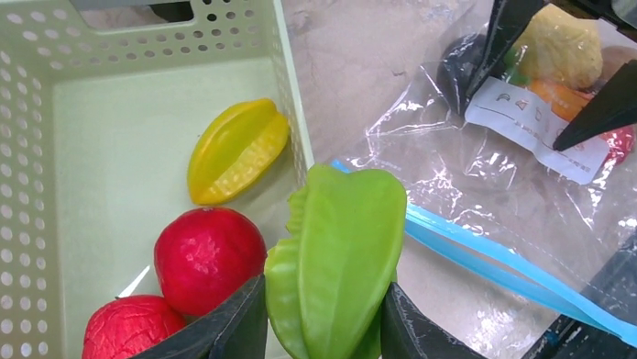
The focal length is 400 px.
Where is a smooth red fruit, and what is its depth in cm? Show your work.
Pixel: (210, 247)
Endpoints: (162, 289), (250, 221)
Span in the image = √((250 − 162)² + (289 − 221)²) = 111 px
Actual span ≈ 7.1 cm
Depth = focal length × actual span / span in the image = 400 × 7.1 / 111 = 25.6 cm
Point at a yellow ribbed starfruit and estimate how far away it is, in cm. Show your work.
Pixel: (242, 141)
Endpoints: (190, 195), (276, 109)
Span in the image = √((276 − 190)² + (195 − 109)²) = 122 px
Actual span ≈ 9.3 cm
Depth = focal length × actual span / span in the image = 400 × 9.3 / 122 = 30.5 cm
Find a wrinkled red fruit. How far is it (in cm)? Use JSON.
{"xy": [137, 320], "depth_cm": 24.4}
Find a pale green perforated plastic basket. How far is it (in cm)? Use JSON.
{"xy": [91, 105], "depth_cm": 33.9}
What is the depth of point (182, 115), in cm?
34.4
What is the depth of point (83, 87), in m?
0.34
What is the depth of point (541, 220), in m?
0.35
